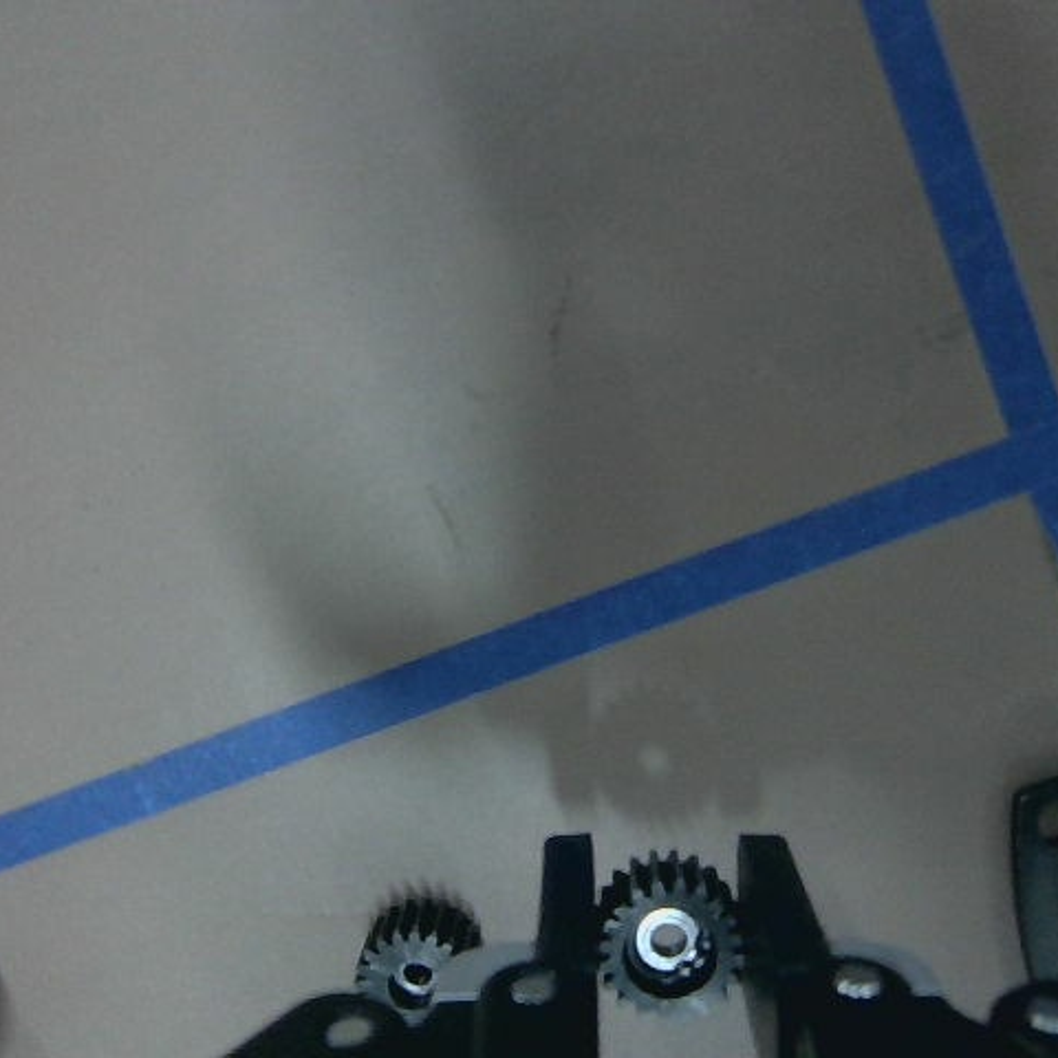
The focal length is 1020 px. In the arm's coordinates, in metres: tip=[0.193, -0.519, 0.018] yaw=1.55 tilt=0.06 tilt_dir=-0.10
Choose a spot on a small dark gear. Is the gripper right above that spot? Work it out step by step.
Small dark gear: pixel (671, 946)
Going straight down, the gripper lands at: (664, 898)
Error right in the image ≈ 0.000 m
Error up in the image ≈ 0.004 m
Image right, in the arm's axes = (cos(yaw), sin(yaw)) = (cos(1.55), sin(1.55)) = (0.021, 1.000)
Image up, in the arm's axes = (-sin(yaw), cos(yaw)) = (-1.000, 0.021)
Move = error right · image right + error up · image up = 0.000 · (0.021, 1.000) + 0.004 · (-1.000, 0.021) = (-0.004, 0.000) m
Goal = tip + move = (0.193, -0.519) + (-0.004, 0.000) = (0.189, -0.519) m
Distance to move = √((-0.004)² + 0.000²) = 0.004 m
Lined up (within 0.02 m)? 0.004 < 0.02, so yes
